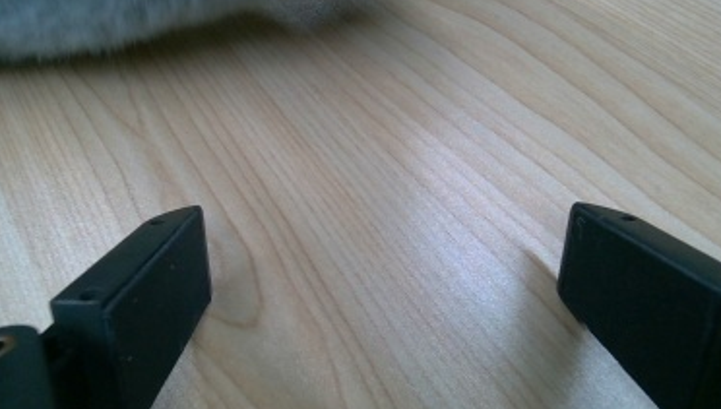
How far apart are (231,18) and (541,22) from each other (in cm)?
10.7

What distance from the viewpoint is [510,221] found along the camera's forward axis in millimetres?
110

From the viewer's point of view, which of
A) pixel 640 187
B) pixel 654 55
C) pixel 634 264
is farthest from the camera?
pixel 654 55

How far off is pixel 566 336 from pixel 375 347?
0.04 metres

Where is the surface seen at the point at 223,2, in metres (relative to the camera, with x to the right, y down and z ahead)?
(-0.039, -0.058, 0.118)

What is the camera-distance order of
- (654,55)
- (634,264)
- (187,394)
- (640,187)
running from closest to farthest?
(634,264), (187,394), (640,187), (654,55)

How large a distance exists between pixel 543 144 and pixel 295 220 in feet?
0.24

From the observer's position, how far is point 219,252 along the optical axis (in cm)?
10.4

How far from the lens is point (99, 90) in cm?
12.6

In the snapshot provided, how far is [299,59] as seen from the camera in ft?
0.44

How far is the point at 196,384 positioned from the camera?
9.0 cm

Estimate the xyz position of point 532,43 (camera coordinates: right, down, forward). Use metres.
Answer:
(0.057, -0.053, 0.140)

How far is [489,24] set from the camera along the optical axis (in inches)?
5.66

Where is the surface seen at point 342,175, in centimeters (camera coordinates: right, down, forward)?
(-0.5, -0.8, 11.5)

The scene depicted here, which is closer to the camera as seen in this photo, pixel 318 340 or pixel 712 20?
pixel 318 340

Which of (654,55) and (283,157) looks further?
(654,55)

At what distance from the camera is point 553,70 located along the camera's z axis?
134 millimetres

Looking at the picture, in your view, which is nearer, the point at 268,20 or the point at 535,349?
the point at 535,349

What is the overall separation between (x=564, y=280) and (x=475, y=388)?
30mm

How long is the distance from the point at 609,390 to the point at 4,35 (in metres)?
0.18

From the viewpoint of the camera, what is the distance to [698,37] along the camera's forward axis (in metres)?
0.14

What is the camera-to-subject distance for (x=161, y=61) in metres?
0.13
